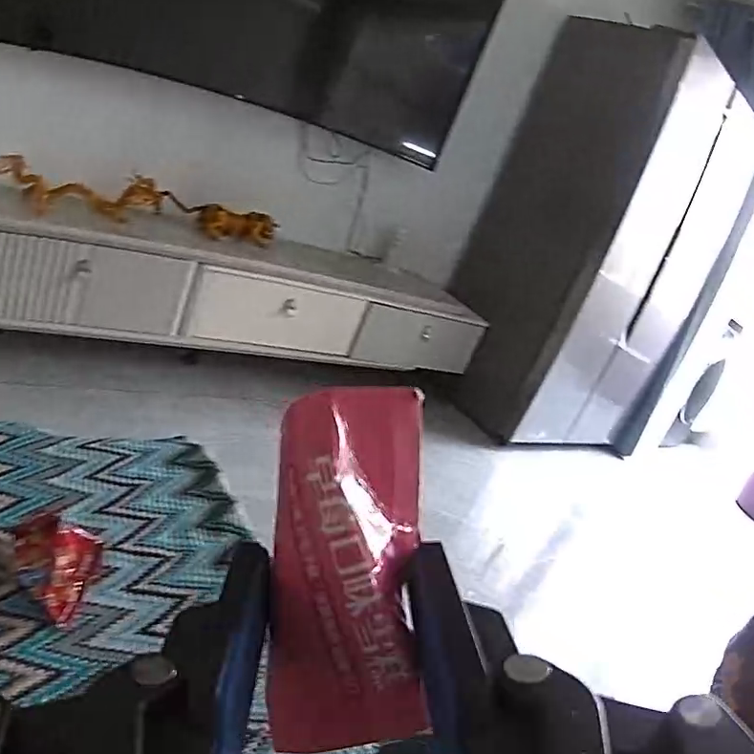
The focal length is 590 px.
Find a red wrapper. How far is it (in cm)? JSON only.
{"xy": [346, 685], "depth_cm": 10.7}
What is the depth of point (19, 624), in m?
0.35
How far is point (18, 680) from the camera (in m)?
0.31
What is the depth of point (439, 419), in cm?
219.2
